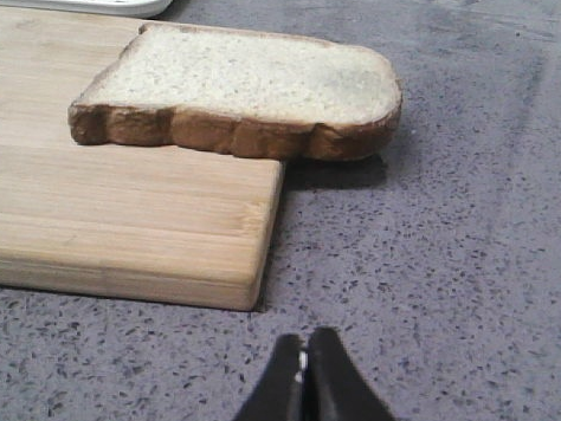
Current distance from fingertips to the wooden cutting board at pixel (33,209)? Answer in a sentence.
The wooden cutting board is located 13.7cm from the end effector's fingertips.
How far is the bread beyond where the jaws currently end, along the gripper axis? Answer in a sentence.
Measured along the approach axis, the fingertips are short of the bread by 16.3cm.
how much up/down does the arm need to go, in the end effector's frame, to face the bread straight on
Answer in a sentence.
To line the gripper up with the bread in its own frame, it must move 3.1cm up.
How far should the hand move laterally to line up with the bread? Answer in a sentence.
The sideways correction needed to align the end effector with the bread is 3.0cm left.
